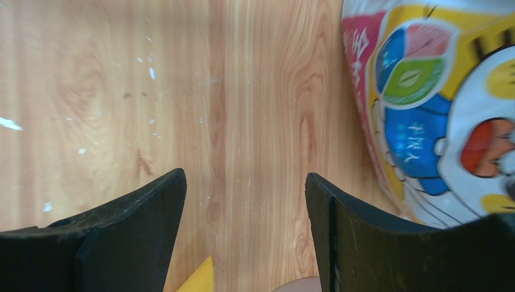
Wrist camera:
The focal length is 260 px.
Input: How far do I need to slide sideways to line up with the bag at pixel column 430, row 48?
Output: 11.4 cm to the right
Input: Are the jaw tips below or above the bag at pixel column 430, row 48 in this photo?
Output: below
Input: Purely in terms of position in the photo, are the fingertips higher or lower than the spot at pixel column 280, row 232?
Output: higher
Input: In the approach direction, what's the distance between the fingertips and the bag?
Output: 6.6 cm
